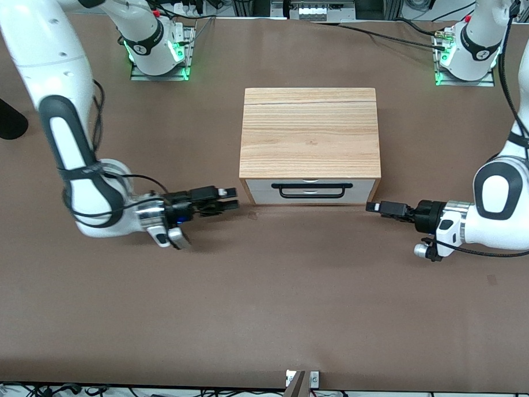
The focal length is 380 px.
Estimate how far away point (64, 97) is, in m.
0.657
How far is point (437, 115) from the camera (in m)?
1.216
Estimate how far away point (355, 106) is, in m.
0.981
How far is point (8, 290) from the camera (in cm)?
103.9
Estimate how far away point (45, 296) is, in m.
1.034
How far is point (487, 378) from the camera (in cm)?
96.8
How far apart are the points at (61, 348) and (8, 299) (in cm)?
20.9
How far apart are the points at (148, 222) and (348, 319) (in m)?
0.567
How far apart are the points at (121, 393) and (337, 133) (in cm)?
86.5
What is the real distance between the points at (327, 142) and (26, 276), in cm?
91.7
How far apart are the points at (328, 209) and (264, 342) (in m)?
0.412
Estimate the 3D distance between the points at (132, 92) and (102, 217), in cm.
68.5
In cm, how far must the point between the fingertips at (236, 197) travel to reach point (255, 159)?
10.5
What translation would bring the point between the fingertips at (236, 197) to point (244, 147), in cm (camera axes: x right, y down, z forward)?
1.7, -12.6, 1.5
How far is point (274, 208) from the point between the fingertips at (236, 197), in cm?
20.7
